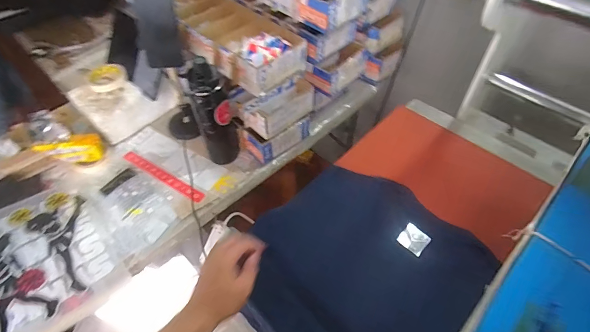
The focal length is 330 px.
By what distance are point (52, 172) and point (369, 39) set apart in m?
0.933

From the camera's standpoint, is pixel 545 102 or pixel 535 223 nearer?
pixel 535 223

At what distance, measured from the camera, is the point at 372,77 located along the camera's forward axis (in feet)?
3.321

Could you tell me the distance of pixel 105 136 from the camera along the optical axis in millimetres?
866

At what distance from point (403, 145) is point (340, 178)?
0.494 ft

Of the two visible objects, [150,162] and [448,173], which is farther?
[150,162]

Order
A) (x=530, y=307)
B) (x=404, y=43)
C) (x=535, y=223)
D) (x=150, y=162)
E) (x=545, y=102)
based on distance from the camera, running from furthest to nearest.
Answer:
(x=404, y=43), (x=150, y=162), (x=545, y=102), (x=535, y=223), (x=530, y=307)

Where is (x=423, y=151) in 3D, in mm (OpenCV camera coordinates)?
(258, -29, 670)

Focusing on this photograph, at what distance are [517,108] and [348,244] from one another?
596 mm

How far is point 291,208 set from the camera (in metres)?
0.620

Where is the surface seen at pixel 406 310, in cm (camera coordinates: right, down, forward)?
(19.5, 25.3, 58.2)

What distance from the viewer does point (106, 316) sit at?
101.3 cm

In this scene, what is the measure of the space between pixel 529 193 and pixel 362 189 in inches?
11.19

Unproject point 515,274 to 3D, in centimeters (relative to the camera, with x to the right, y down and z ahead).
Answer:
(27.2, 13.4, 41.1)

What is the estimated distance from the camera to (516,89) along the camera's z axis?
0.749m

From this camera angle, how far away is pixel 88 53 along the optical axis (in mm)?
1196

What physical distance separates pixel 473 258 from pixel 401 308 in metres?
0.149

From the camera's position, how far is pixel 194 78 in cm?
66.9

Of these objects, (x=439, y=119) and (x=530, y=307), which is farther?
(x=439, y=119)

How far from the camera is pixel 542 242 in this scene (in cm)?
43.1

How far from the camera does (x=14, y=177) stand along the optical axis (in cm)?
85.9

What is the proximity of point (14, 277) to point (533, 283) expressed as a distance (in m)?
0.894

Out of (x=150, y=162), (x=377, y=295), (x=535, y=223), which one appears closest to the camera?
(x=535, y=223)
